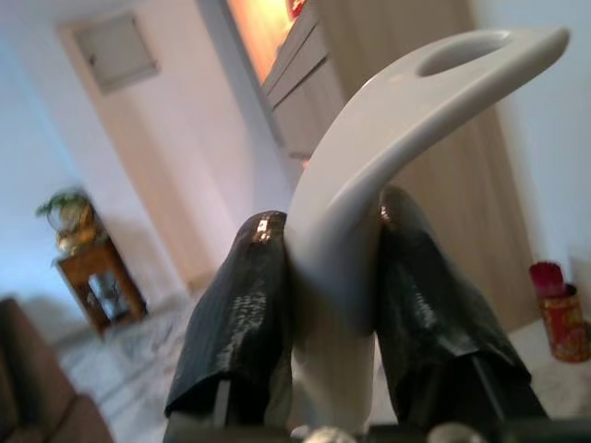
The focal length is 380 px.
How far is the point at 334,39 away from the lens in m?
1.02

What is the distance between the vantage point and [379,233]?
70 millimetres

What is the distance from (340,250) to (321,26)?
108.6 cm

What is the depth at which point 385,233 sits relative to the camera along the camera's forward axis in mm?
71

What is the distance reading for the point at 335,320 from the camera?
77 mm

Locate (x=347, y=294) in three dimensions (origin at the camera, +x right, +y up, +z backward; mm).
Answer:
(10, -16, -73)

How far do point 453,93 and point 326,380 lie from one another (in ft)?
0.23

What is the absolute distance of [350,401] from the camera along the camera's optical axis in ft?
0.31

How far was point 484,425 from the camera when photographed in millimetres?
65

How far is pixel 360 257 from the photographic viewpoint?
0.224 ft

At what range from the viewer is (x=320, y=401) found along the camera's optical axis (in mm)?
94

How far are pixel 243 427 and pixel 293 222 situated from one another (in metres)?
0.04

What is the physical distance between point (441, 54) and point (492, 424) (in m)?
0.07

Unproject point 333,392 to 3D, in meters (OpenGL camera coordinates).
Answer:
(0.010, -0.044, -0.091)

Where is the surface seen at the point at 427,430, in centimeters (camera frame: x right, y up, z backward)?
(2.6, -4.3, -7.4)

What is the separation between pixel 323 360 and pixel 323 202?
41mm

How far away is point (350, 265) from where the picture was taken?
0.07m
